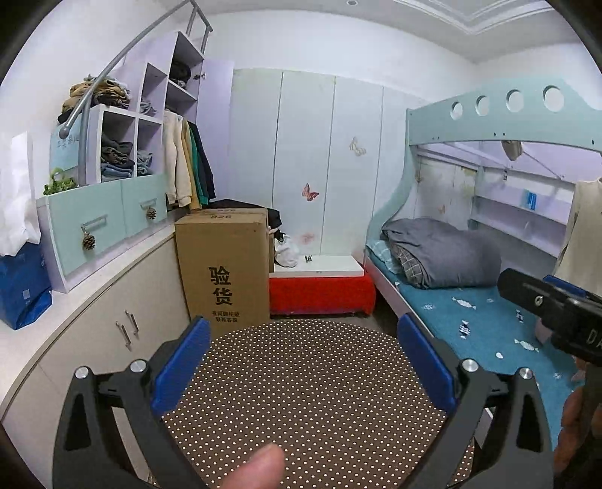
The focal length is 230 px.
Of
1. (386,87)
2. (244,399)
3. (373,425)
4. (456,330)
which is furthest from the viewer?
(386,87)

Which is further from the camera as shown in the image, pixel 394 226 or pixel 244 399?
pixel 394 226

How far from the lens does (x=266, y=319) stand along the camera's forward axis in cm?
122.1

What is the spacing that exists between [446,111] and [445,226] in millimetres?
961

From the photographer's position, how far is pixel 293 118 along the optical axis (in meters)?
1.478

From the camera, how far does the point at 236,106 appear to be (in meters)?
1.393

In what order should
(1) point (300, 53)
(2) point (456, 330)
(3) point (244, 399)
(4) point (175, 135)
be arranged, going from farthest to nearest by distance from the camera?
(1) point (300, 53)
(4) point (175, 135)
(2) point (456, 330)
(3) point (244, 399)

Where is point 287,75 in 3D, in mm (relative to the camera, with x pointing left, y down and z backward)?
(110, -1299, -1350)

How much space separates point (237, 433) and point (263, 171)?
1597 millimetres

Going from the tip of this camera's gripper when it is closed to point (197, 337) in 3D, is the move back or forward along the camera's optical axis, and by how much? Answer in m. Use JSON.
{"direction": "back", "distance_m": 0.033}

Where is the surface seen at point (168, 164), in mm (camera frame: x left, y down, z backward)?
(682, -443, -976)

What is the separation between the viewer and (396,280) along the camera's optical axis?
1.394m

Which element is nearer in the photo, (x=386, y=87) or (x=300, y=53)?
(x=300, y=53)

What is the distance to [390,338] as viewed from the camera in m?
0.489

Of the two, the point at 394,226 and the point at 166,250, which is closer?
the point at 166,250

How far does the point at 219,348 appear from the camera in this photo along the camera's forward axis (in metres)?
0.439

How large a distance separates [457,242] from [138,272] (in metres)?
1.792

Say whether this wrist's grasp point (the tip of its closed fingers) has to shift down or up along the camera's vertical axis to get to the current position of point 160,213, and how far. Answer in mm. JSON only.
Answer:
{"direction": "up", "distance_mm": 222}

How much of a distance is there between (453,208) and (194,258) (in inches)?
83.71

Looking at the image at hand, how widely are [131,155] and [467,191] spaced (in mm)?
2538

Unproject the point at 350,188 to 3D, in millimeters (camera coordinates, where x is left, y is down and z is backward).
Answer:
(-366, -479, -1695)

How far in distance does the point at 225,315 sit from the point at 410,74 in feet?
7.549

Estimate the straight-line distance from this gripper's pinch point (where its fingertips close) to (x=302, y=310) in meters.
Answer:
1.518

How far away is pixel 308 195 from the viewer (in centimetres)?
169.1

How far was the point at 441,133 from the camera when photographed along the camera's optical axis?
112.9cm

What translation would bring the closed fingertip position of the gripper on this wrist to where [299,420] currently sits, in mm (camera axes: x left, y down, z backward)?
(4, 237, -168)

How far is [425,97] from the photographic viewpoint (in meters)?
1.462
